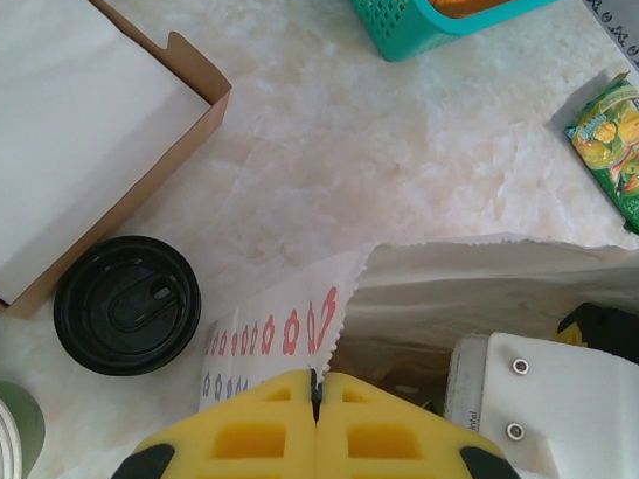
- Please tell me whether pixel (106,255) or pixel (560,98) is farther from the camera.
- Pixel (560,98) is further.
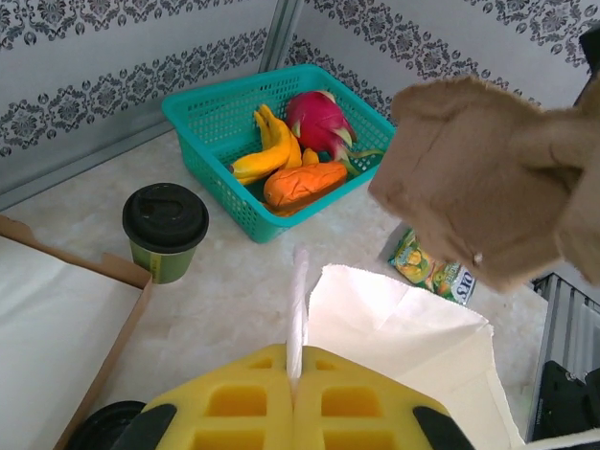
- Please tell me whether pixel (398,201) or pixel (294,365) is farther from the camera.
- Pixel (398,201) is further.
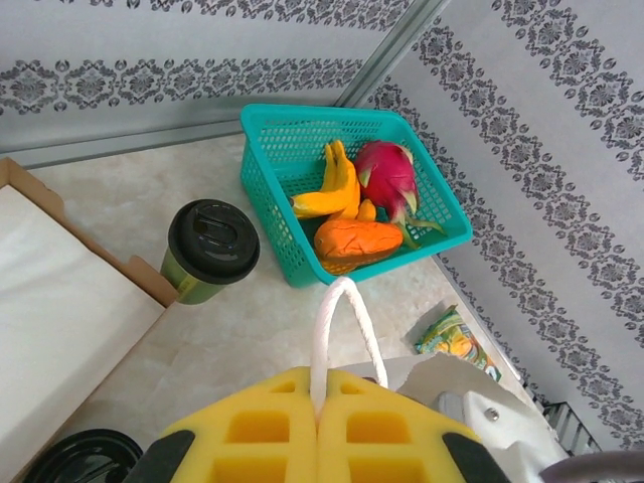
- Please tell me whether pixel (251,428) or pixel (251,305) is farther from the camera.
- Pixel (251,305) is further.
